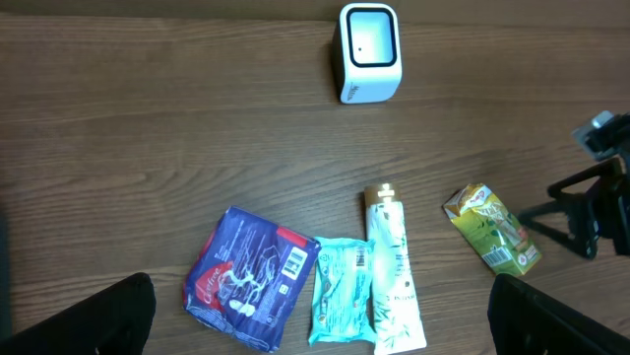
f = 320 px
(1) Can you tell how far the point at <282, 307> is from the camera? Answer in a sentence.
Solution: Along the camera's viewing axis, the point at <282, 307> is 0.346 m out.
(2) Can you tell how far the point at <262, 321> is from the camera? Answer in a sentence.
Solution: Along the camera's viewing axis, the point at <262, 321> is 0.337 m out.
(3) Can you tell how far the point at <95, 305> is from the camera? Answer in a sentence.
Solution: Along the camera's viewing axis, the point at <95, 305> is 0.072 m out.
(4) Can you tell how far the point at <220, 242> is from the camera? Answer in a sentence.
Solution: Along the camera's viewing axis, the point at <220, 242> is 0.355 m out.
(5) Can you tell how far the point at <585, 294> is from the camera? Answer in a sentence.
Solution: Along the camera's viewing axis, the point at <585, 294> is 0.480 m out.
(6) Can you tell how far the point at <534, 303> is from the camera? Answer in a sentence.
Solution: Along the camera's viewing axis, the point at <534, 303> is 0.072 m out.
